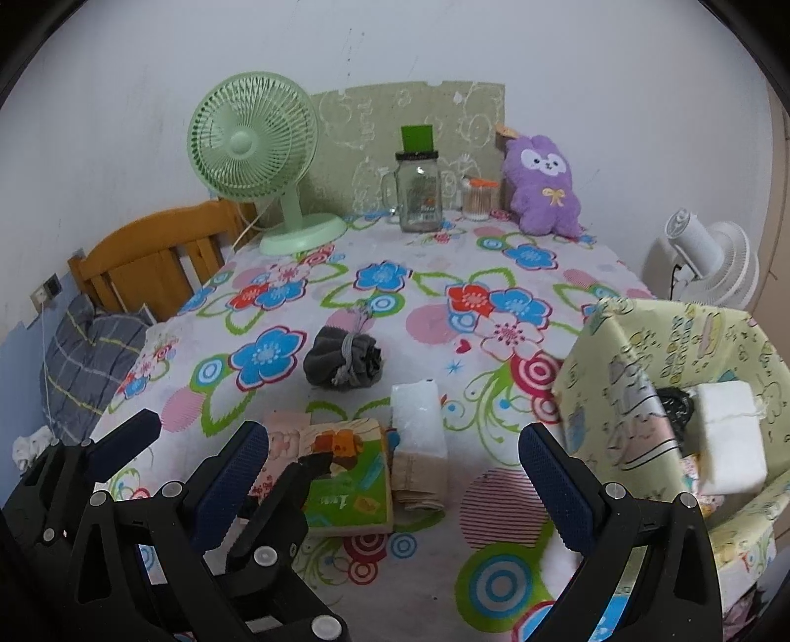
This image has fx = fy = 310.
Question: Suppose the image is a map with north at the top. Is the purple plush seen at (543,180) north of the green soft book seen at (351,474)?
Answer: yes

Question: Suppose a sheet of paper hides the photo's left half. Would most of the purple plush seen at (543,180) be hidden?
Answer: no

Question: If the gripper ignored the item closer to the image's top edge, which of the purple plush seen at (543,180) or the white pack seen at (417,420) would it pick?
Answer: the white pack

